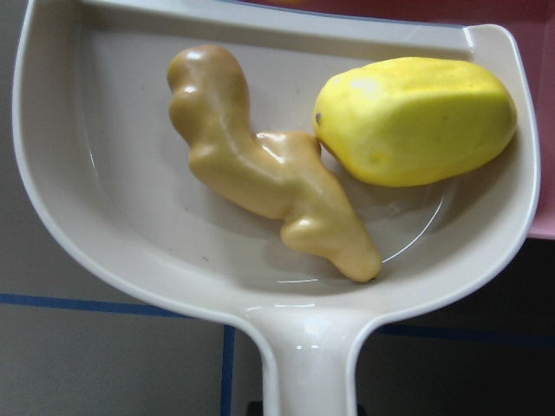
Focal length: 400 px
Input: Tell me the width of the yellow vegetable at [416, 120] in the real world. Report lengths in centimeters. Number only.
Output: 6.2
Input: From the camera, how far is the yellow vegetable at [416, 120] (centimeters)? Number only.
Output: 17.9
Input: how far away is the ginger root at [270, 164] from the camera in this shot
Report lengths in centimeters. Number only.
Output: 18.1
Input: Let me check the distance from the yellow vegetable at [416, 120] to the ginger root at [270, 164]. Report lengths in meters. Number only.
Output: 0.068
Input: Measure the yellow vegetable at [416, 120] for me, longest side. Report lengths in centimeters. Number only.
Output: 9.3
